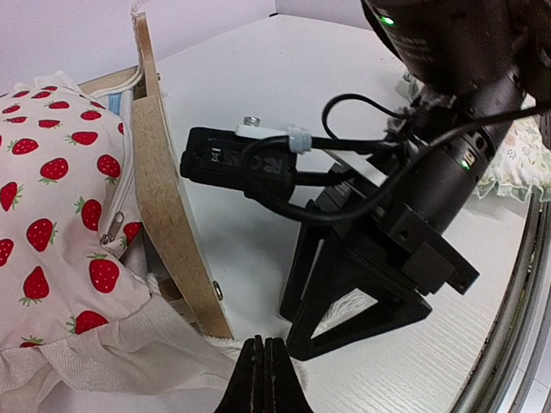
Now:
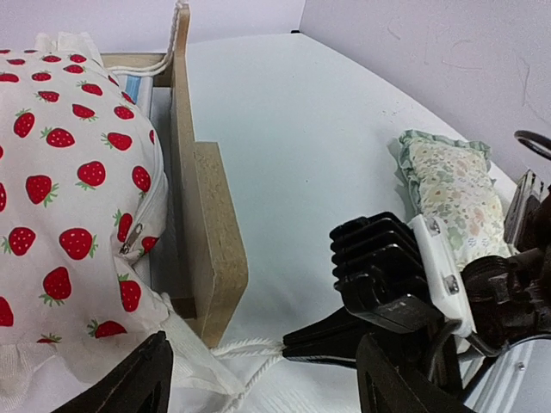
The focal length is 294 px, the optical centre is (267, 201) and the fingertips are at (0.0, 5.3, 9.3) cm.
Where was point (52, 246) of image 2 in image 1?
[24, 246]
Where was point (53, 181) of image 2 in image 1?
[19, 184]
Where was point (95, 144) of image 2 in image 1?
[58, 145]
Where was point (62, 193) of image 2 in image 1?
[26, 192]
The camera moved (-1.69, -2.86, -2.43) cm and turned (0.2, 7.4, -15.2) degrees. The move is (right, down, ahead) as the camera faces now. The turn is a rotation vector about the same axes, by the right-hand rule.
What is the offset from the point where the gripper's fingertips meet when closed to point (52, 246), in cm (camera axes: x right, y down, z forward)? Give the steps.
Same point in image 1: (24, 246)
Lens distortion: too large to triangulate
Depth by eye ≈ 10.7 cm
Right of the camera ≈ -9.7 cm
Down from the camera ≈ 2.0 cm
Offset = (right, down, depth) - fingertips = (-9.7, 2.0, 10.7) - (0.0, 5.3, 9.3) = (-9.7, -3.3, 1.4) cm
Would closing now pinch that exact spot? no
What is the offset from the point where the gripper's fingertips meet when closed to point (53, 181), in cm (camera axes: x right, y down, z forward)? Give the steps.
Same point in image 1: (19, 184)
Lens distortion: too large to triangulate
Depth by eye ≈ 11.6 cm
Right of the camera ≈ -10.3 cm
Down from the camera ≈ -0.9 cm
Offset = (right, down, depth) - fingertips = (-10.3, -0.9, 11.6) - (0.0, 5.3, 9.3) = (-10.3, -6.2, 2.3) cm
Would closing now pinch that exact spot? no
